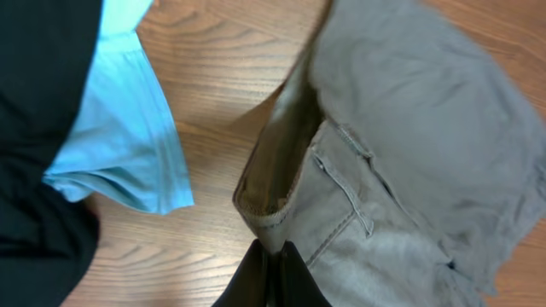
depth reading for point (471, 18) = 14.8 in
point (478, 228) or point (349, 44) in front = point (349, 44)
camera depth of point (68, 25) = 10.2 in
